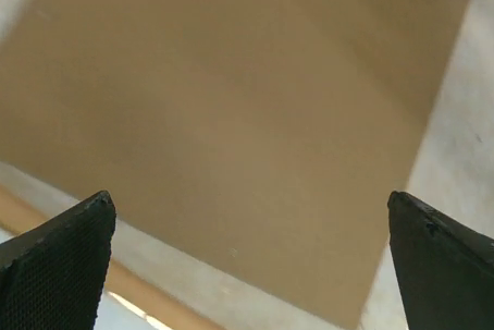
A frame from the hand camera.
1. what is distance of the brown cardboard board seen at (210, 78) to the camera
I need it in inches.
13
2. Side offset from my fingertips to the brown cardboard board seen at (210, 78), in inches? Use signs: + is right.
-1
